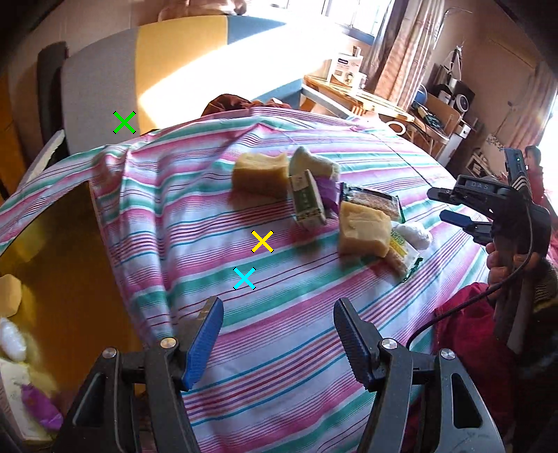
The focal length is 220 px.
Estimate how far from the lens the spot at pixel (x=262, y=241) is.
250 mm
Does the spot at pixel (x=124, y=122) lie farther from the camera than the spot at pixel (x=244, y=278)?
yes
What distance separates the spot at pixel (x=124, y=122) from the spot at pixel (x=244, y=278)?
893 mm
